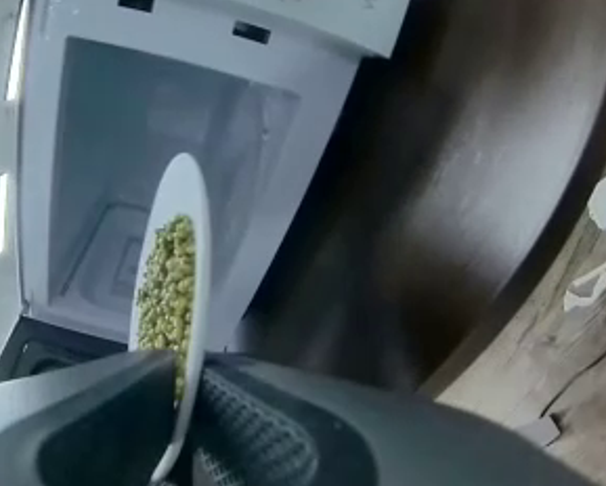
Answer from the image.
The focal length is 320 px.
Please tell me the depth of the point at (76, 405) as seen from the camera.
Approximately 5.7 centimetres.
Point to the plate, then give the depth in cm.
(168, 283), 12.8 centimetres
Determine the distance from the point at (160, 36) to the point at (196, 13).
About 2.8 centimetres apart.
